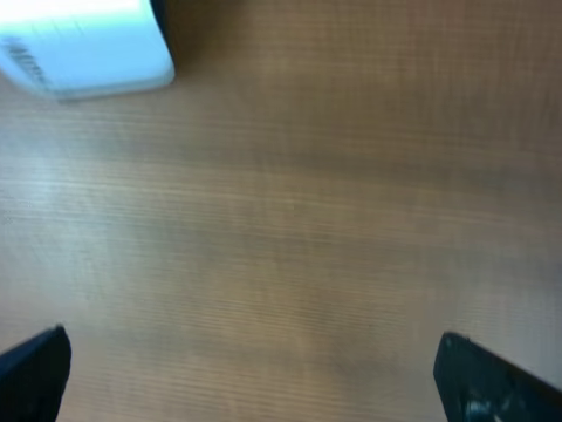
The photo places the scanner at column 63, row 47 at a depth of 0.171 meters.
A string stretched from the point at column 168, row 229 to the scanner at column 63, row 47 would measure 0.103 meters.
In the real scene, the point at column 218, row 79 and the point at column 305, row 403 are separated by 0.183 meters, point to point.
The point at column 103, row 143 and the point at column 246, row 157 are 0.084 meters apart.
